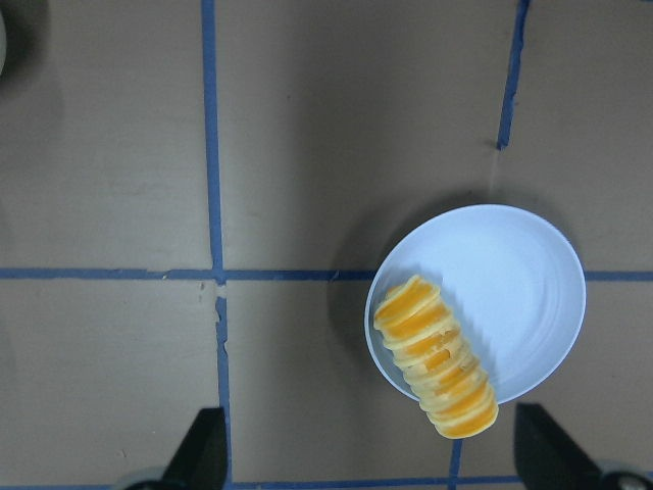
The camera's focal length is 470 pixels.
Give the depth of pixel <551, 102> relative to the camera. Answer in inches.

15.3 inches

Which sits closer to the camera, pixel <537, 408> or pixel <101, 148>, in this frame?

Pixel <537, 408>

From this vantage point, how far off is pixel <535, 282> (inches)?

17.0 inches

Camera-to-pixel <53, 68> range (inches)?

14.3 inches

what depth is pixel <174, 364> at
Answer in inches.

17.5 inches

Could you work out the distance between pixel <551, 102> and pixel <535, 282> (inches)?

6.2 inches

